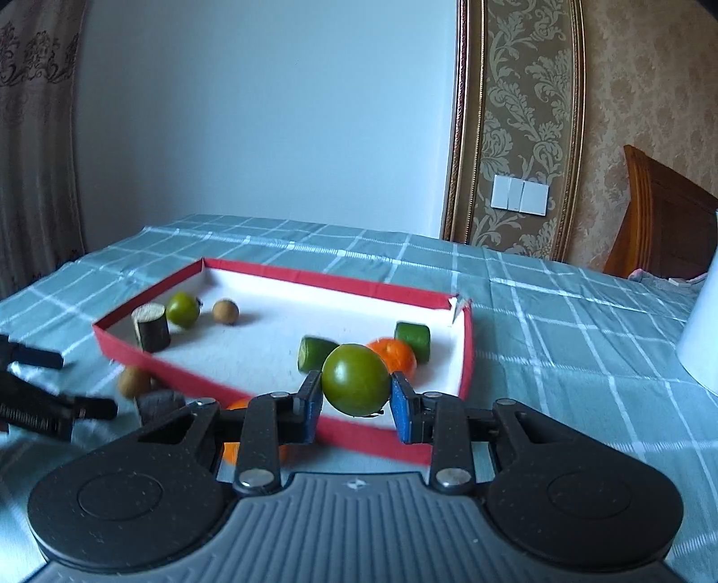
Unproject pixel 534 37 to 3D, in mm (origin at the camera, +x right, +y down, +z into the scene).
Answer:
(482, -707, 600)

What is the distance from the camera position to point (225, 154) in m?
0.83

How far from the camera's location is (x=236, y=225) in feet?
2.20

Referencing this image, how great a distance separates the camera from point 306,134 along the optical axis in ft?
2.67

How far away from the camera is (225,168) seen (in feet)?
2.79

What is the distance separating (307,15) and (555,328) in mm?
936

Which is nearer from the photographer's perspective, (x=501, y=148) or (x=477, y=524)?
(x=477, y=524)

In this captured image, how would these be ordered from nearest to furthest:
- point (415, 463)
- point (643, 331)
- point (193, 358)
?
point (415, 463), point (193, 358), point (643, 331)

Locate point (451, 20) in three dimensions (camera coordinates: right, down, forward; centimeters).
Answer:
(25.2, -74.1, 63.5)

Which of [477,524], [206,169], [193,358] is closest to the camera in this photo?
[477,524]

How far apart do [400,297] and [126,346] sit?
26.4 centimetres

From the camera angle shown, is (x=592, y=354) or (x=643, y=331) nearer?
(x=592, y=354)

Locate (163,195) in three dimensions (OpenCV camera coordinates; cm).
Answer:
(-59.6, -31.8, 87.7)

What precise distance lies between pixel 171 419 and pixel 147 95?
3.611ft

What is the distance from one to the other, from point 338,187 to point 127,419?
0.79 m

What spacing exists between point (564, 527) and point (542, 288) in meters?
0.49

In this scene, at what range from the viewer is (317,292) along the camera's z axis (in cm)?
36.4

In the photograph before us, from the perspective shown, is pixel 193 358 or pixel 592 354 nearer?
pixel 193 358

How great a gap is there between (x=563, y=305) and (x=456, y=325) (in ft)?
0.69

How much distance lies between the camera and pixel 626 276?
2.637 ft

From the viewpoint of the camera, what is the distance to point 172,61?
2.291 ft

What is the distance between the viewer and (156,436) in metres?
0.07

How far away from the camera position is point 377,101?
77.1cm
